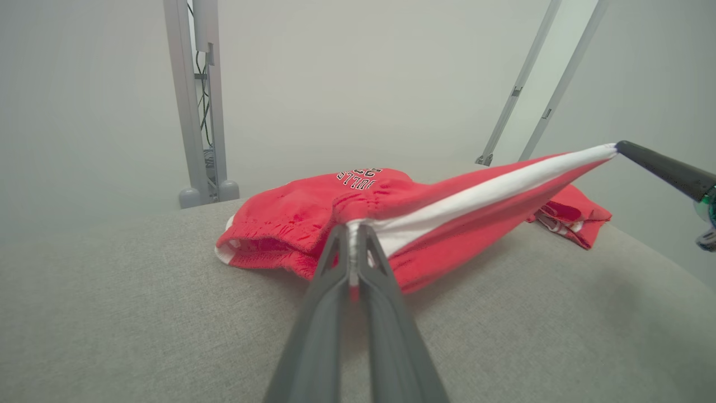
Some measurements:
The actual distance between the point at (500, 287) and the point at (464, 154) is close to 87.0 centimeters.
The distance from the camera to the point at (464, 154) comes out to 104.5 centimeters.
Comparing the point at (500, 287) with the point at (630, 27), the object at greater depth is the point at (630, 27).
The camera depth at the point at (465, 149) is 102.8 centimeters.
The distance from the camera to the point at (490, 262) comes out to 30.1 centimeters.
